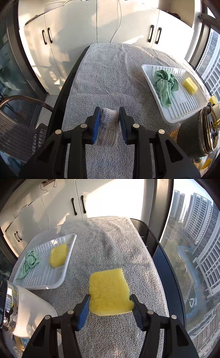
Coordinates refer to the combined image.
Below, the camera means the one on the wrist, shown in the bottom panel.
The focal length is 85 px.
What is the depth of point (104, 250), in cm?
22.7
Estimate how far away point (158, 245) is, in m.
0.25
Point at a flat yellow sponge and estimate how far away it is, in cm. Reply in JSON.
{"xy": [110, 292], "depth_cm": 10.9}
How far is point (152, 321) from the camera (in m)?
0.06
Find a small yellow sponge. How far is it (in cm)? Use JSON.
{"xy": [59, 257], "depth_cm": 19.6}
